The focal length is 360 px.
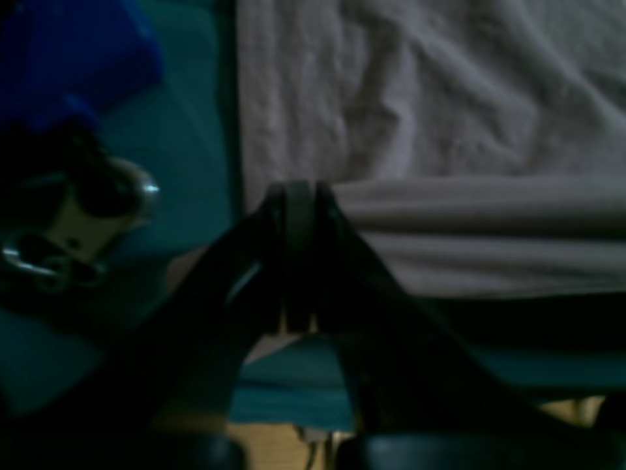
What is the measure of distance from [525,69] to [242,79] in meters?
0.15

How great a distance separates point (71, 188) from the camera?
13.5cm

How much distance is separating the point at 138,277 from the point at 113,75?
0.08 meters

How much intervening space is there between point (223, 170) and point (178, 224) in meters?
0.03

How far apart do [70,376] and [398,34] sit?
21.9cm

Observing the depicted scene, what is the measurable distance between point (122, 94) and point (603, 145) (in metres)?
0.24

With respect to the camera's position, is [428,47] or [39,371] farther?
[428,47]

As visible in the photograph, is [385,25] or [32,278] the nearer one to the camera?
[32,278]

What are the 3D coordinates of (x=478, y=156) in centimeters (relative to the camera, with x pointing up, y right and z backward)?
(3.8, 8.1, -17.6)

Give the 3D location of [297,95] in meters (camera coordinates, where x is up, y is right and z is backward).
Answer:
(0.068, -0.008, -0.174)

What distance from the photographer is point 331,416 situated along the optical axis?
0.16 m

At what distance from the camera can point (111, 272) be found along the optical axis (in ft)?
0.50

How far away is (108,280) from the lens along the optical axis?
0.15m

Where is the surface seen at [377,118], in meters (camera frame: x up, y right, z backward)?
(0.055, 0.030, -0.170)

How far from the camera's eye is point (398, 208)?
158 millimetres

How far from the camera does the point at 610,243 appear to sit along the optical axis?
174 mm

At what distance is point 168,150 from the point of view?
0.16 meters

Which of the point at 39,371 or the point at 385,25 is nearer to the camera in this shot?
the point at 39,371

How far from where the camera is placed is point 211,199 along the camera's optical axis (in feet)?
0.53

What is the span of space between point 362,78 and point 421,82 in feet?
0.10

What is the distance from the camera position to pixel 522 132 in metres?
0.18
